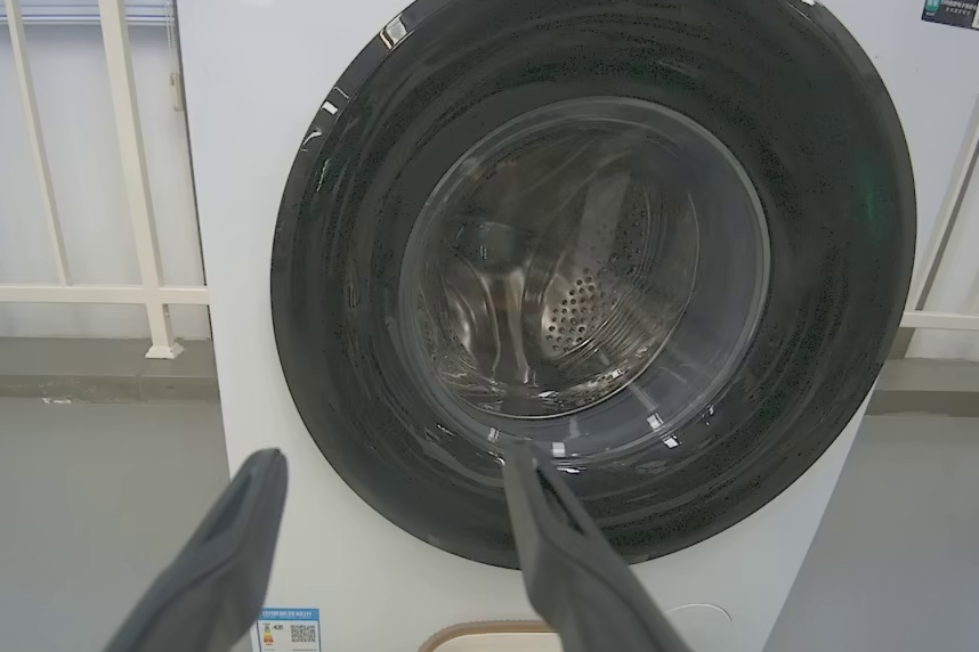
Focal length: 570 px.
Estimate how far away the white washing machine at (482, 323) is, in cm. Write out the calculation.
True size ≈ 50.3 cm
Opposite edges: (213, 323), (896, 323)
Size in pixels = 896 - 213 = 683 px
Depth = focal length · true size / size in pixels = 570 · 50.3 / 683 = 42.0 cm
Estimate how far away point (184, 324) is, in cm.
127.8
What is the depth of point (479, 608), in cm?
56.6
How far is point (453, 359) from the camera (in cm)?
48.5
